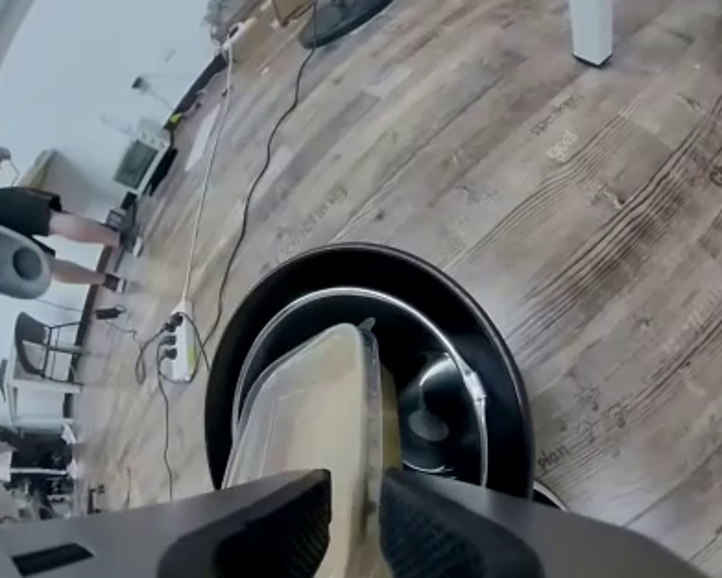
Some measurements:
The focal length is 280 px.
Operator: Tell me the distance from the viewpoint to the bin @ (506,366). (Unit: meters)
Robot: 0.112 meters or so.
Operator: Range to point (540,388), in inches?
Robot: I'd say 11.8 inches.
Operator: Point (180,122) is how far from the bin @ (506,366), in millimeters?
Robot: It comes to 2420 millimeters.
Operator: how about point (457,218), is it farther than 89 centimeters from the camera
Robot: No
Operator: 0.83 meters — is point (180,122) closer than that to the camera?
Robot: No
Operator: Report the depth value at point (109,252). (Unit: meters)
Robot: Close to 2.050 meters.
